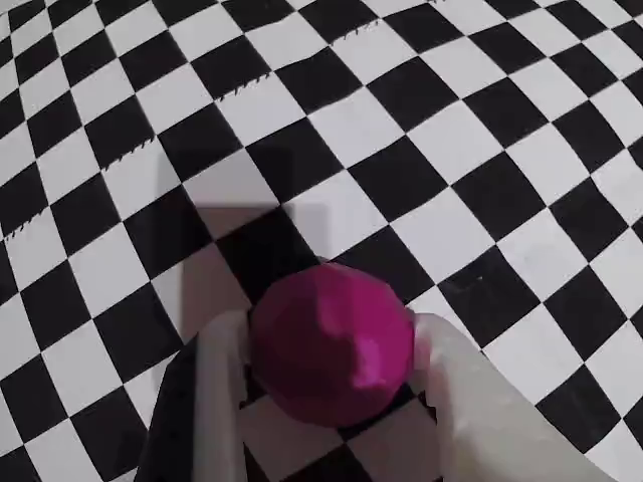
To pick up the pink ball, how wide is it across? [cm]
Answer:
Roughly 3.5 cm.
